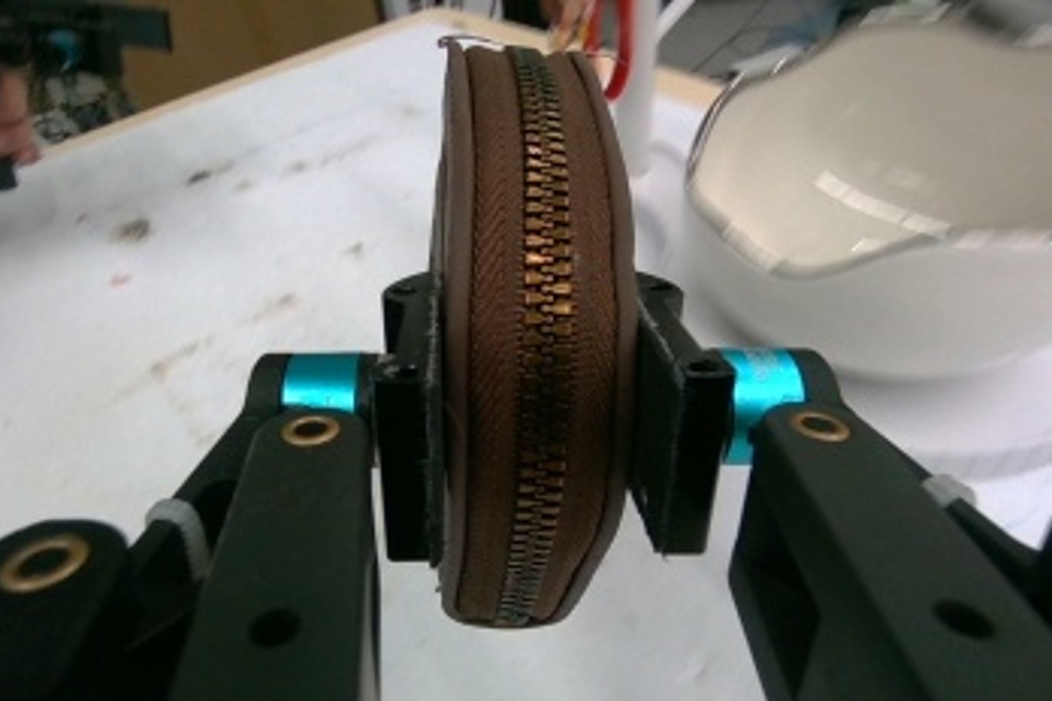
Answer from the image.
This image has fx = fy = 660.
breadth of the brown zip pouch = 27 mm
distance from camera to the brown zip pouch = 94 mm
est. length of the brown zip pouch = 100 mm
